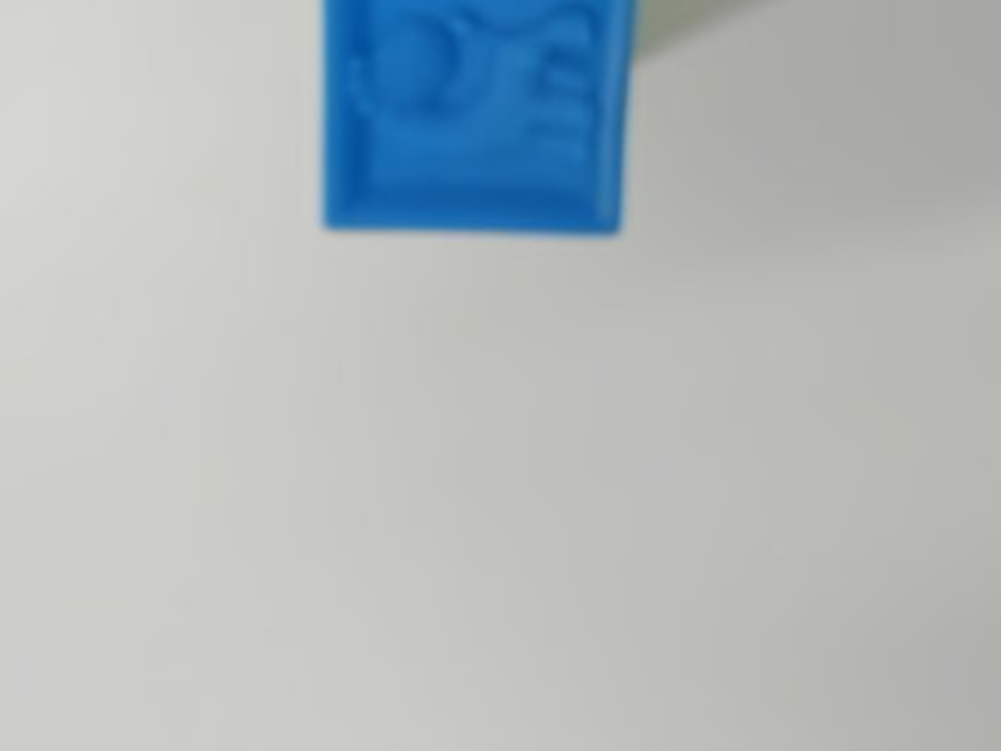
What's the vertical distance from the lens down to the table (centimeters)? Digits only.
35.9
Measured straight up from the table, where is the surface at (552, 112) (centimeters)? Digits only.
9.9
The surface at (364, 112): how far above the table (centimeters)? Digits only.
10.0
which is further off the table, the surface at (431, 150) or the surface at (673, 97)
surface at (431, 150)
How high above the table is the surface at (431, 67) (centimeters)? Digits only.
9.8
